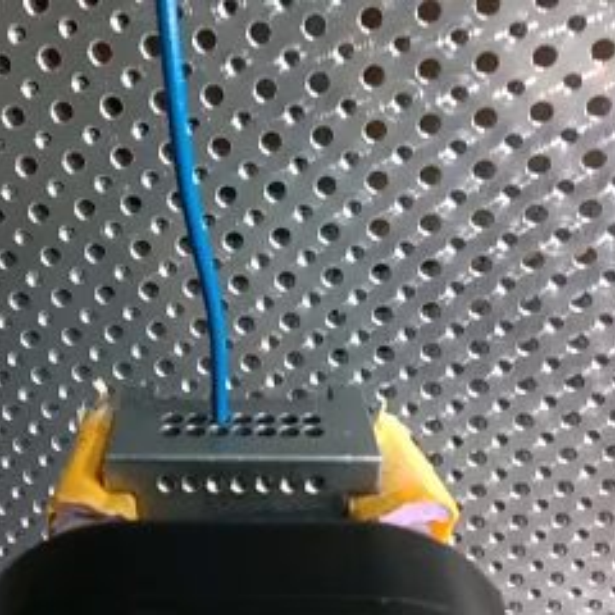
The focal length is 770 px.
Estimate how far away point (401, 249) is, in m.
0.321
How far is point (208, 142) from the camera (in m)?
0.303
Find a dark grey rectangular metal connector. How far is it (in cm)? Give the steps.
Position in the image: (278, 465)
Endpoints: (108, 452), (377, 452)
Size in pixels = 377 - 108 = 269 px
Real size ≈ 4.2 cm
Depth = focal length × real size / size in pixels = 770 × 4.2 / 269 = 12.0 cm
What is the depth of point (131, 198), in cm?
32.4
